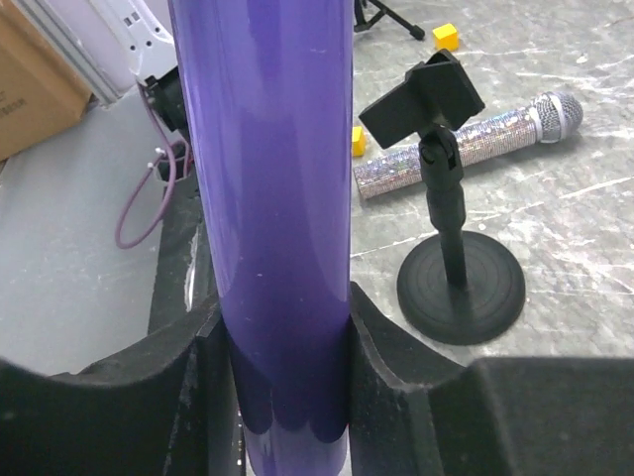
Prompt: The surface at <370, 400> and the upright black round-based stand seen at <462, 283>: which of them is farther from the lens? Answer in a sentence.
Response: Out of the surface at <370, 400> and the upright black round-based stand seen at <462, 283>, the one further from the camera is the upright black round-based stand seen at <462, 283>.

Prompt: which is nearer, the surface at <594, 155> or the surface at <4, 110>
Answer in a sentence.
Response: Between the surface at <4, 110> and the surface at <594, 155>, the nearer to the camera turns out to be the surface at <594, 155>.

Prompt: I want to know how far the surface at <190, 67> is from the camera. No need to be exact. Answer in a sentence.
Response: From the viewpoint of this photo, the surface at <190, 67> is 8 cm away.

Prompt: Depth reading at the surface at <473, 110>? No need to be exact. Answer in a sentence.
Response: The distance between the lens and the surface at <473, 110> is 21 cm.

